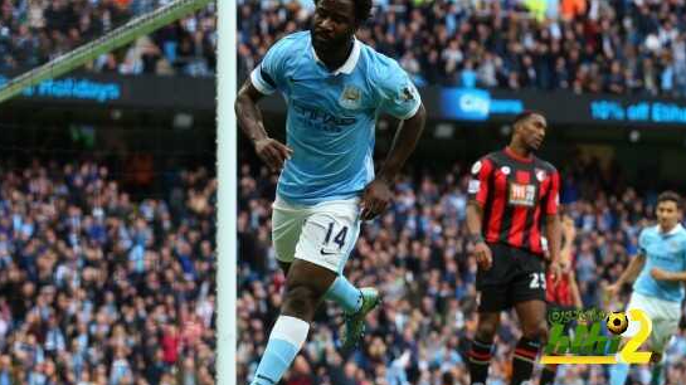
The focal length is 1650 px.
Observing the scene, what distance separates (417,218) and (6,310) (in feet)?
36.3

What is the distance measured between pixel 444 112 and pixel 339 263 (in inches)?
851

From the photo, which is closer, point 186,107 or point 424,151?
point 186,107

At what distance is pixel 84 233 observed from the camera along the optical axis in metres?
19.5

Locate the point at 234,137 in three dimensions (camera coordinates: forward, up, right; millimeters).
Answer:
(10565, 352, -695)

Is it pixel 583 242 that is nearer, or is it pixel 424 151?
pixel 583 242

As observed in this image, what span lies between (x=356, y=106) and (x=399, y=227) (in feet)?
62.4

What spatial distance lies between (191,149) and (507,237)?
1942 centimetres

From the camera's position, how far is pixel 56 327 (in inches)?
716

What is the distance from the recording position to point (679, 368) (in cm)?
2504

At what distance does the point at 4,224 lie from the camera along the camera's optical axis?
787 inches

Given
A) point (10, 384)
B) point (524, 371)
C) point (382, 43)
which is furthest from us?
point (382, 43)

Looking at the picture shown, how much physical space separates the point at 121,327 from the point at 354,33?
978 centimetres

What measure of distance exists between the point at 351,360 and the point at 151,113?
30.1 ft

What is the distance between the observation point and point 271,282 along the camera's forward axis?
81.4 feet

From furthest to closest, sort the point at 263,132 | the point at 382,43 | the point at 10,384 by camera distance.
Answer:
the point at 382,43 > the point at 10,384 > the point at 263,132

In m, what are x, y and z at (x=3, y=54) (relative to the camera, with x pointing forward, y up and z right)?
(13.94, 1.17, -2.88)

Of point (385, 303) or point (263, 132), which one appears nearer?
point (263, 132)

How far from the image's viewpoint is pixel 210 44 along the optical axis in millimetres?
27338

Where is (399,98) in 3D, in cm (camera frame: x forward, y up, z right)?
(862, 49, 30)

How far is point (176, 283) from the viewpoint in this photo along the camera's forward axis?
19.1 meters

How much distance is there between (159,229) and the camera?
2121 cm

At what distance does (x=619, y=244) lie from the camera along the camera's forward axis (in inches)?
1134
